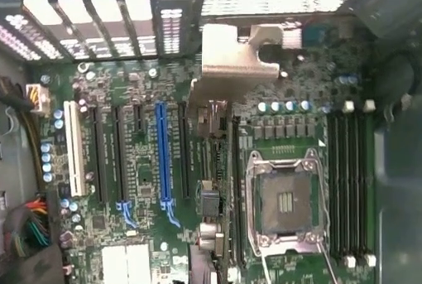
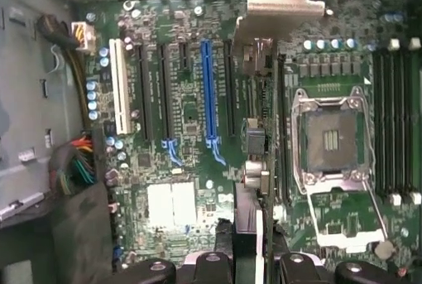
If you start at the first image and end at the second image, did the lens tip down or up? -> Down.
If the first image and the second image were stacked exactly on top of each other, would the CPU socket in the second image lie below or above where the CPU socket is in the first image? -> Above.
